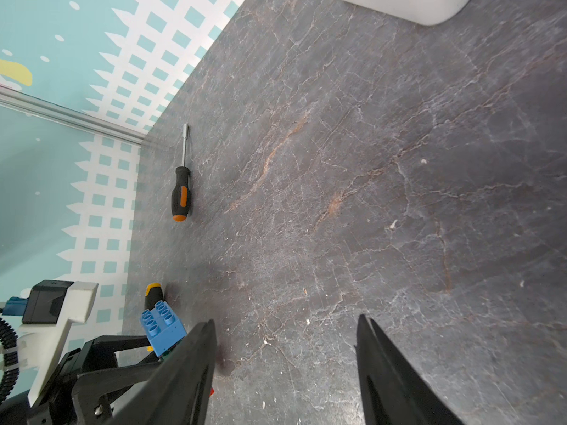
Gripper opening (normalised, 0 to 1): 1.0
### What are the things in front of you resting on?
A dark grey, marble-look surface.

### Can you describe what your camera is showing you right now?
I'm looking down at a dark grey, marble-look surface with two dark gripper fingers at the bottom of the view. A black and orange screwdriver lies near a pale blue and white patterned backdrop on the left, and a small blue block is near other black and white hardware at the lower left. Part of a white object shows at the top edge.

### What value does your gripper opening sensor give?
1.0, on a scale of 0 to 1.

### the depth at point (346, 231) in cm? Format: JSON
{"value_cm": 20.8}

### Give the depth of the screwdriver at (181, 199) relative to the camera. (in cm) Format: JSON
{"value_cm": 42.0}

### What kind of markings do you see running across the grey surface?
Marble-like veins, some pale and some rusty brown.

